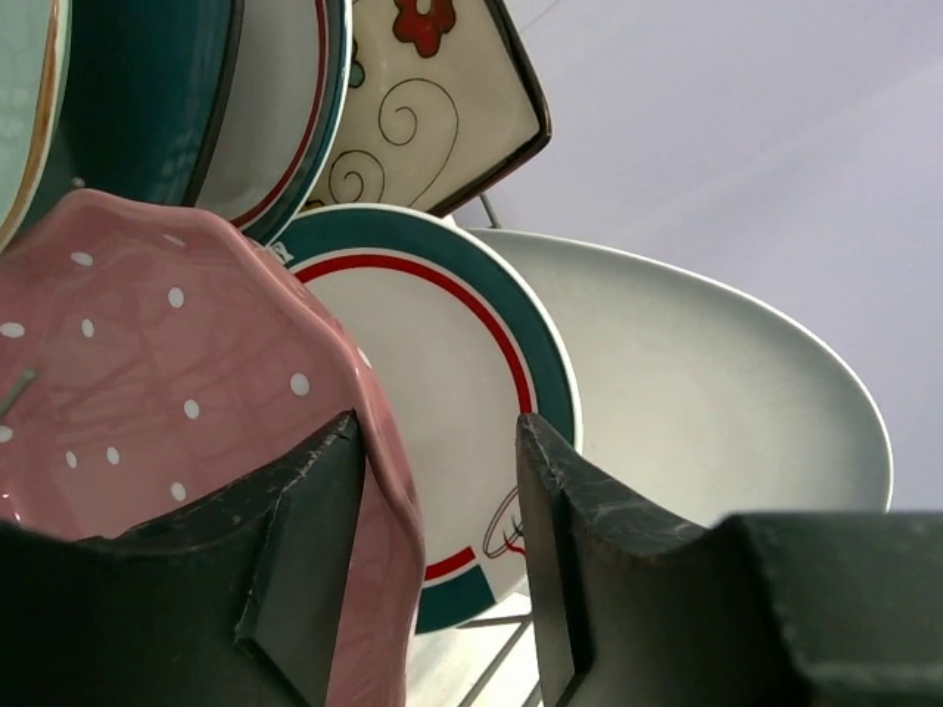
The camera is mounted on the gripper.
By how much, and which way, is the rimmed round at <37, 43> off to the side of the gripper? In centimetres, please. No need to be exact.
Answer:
Something like 10cm left.
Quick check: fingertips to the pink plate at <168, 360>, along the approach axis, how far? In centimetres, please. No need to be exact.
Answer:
Still 3cm.
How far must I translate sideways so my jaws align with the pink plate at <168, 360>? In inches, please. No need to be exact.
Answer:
Something like 3in left.
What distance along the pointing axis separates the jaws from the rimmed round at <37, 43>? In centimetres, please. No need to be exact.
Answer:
7cm.
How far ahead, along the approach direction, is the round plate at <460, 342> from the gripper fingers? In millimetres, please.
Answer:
Looks like 89mm.
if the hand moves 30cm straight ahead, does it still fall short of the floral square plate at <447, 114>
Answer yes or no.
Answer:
No.
